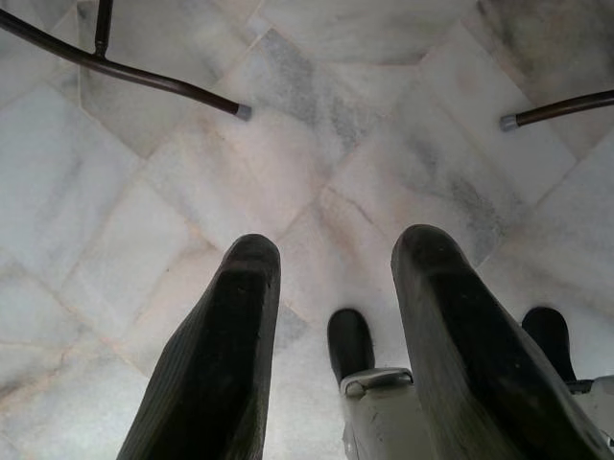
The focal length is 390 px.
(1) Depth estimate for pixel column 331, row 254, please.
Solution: ~66.5 cm.
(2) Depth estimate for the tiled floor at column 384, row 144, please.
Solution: ~67.8 cm.
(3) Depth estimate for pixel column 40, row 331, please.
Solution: ~68.6 cm.
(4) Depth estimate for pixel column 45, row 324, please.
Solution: ~68.6 cm.
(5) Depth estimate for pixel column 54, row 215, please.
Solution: ~70.2 cm.
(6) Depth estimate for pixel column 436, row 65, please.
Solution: ~68.6 cm.
